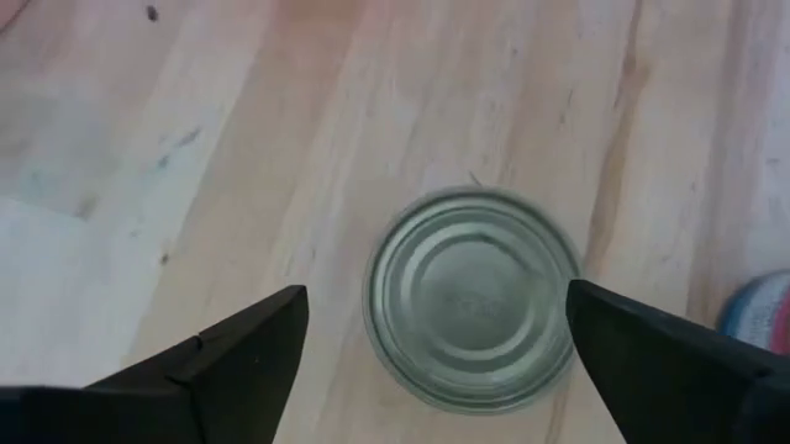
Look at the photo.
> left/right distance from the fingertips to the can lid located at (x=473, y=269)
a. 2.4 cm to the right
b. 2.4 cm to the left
a
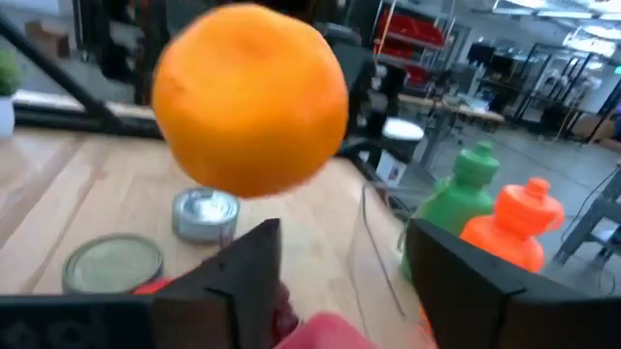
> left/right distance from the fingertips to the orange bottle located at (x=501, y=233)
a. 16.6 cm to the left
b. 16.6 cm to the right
b
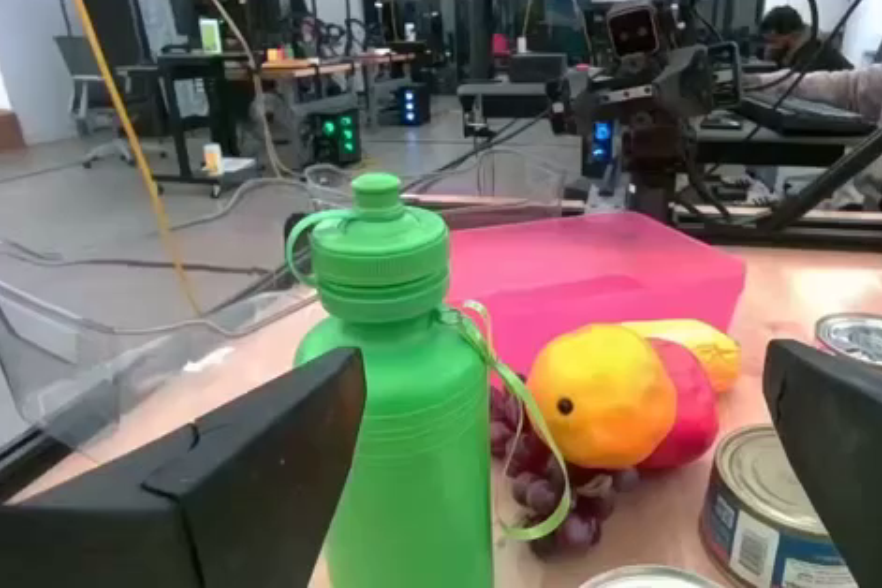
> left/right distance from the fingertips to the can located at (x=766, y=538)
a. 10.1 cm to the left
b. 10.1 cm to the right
b
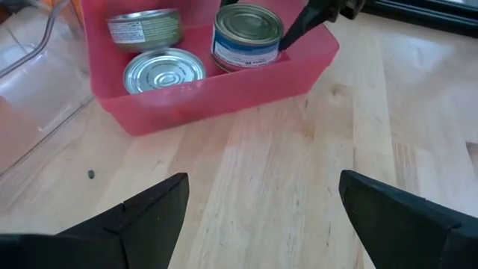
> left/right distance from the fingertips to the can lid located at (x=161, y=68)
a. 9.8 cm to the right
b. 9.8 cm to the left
b
